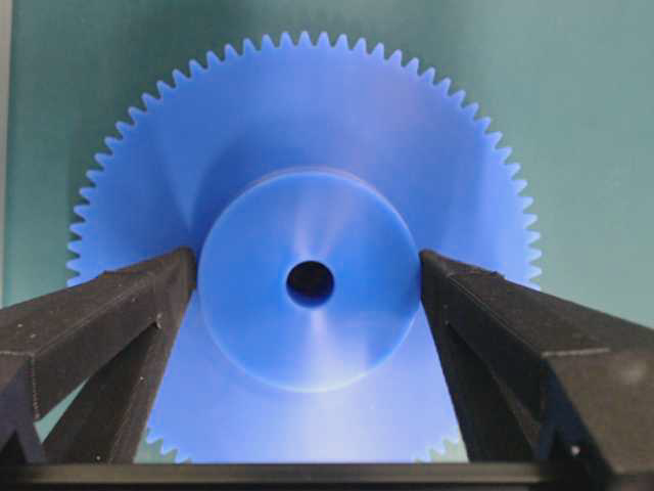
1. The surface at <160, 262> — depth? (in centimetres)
Roughly 15 cm from the viewpoint.
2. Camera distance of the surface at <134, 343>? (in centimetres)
I'd estimate 14 cm.
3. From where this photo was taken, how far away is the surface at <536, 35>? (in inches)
About 7 in from the camera.
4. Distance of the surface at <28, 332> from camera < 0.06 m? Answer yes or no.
no
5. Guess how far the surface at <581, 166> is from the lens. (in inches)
Close to 7 in.
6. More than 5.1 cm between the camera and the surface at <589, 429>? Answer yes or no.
yes
